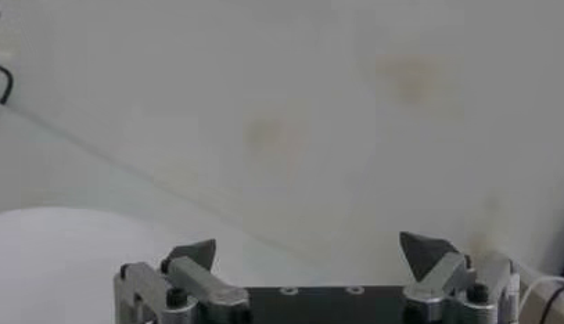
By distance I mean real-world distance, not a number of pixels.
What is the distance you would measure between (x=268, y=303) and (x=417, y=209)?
0.592 metres

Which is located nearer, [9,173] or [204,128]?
[9,173]

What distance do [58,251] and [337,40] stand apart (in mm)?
466

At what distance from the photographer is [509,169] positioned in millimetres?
707

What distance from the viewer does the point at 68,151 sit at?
2.057 feet

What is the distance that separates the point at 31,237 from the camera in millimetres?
362

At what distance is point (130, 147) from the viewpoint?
2.256 feet

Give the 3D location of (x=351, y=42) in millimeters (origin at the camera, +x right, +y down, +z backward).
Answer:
(103, -178, -667)

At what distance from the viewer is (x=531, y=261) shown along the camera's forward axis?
0.732 metres

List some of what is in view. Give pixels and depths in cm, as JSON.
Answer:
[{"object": "white plate", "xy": [10, 284], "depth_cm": 31.4}]

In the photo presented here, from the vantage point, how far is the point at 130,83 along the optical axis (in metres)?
0.673

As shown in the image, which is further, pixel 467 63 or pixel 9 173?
pixel 467 63

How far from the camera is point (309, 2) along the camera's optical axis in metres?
0.657

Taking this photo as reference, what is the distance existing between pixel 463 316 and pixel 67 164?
1.806 ft

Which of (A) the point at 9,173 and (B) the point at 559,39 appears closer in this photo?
(A) the point at 9,173

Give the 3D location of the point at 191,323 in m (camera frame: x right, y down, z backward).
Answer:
(-0.029, 0.051, -0.149)

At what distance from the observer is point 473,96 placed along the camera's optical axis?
2.247ft

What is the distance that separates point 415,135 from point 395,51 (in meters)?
0.129
